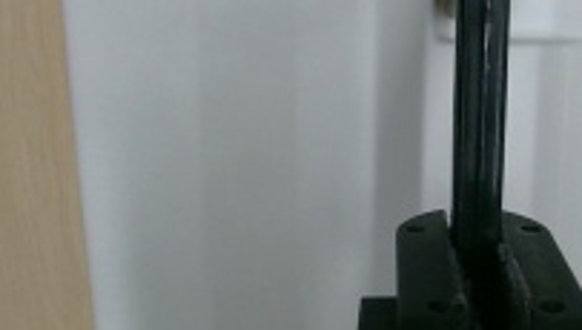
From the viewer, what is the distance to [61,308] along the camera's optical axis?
0.397 m

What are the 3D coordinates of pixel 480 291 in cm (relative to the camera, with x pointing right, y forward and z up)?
(3.2, 10.0, -2.1)

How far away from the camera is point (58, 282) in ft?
1.295

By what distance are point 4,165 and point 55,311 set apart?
0.295 ft

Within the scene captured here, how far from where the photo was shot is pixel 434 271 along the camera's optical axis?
90 mm

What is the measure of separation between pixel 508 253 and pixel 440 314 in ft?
0.068

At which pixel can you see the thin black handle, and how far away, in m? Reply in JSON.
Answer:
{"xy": [483, 61], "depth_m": 0.091}

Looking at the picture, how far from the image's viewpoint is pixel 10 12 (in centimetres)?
38.0

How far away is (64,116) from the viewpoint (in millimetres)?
378

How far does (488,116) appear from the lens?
0.301ft

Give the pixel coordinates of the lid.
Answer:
(236, 165)

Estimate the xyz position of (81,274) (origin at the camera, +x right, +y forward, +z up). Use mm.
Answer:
(-120, 389, -65)

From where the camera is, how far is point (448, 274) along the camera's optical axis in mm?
89

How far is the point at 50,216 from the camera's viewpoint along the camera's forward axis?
15.35 inches
